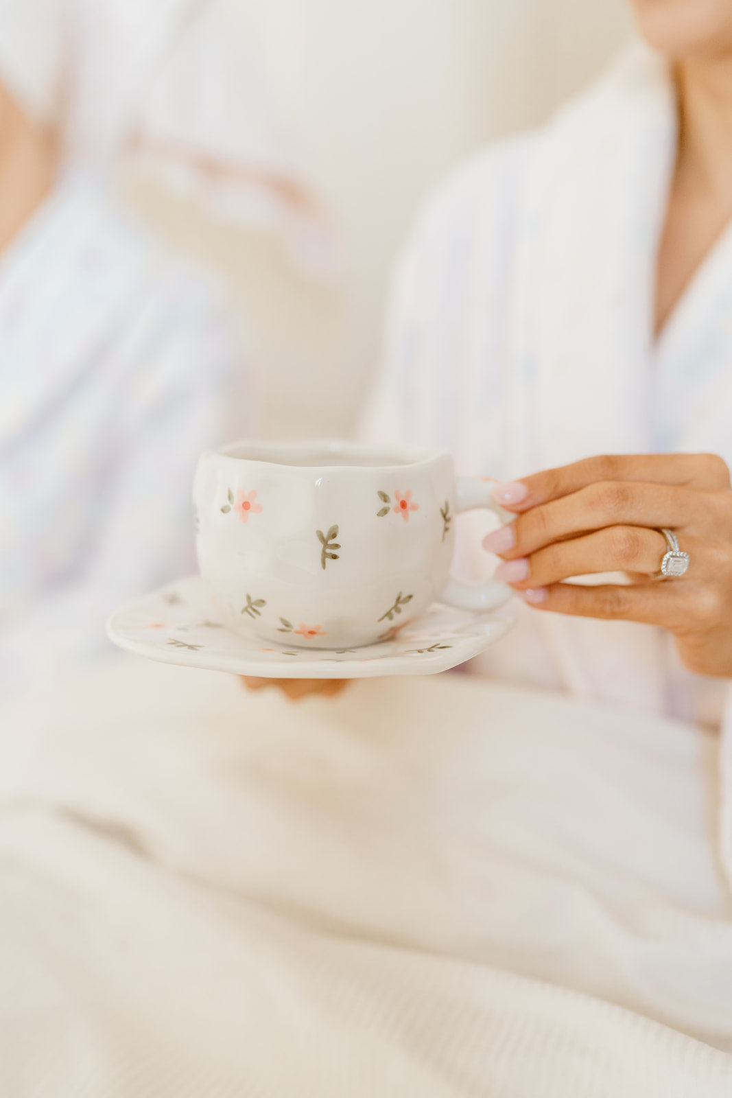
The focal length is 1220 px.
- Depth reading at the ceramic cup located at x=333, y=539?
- around 0.433 metres
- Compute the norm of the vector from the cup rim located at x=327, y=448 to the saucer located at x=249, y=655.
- around 0.110 metres
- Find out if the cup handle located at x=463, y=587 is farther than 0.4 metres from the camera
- yes
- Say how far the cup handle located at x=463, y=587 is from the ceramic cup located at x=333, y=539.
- around 0.082 metres
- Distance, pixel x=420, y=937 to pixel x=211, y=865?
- around 0.095 metres
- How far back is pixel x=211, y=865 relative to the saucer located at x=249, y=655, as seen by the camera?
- around 0.088 metres
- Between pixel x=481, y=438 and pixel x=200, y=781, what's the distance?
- around 0.283 metres
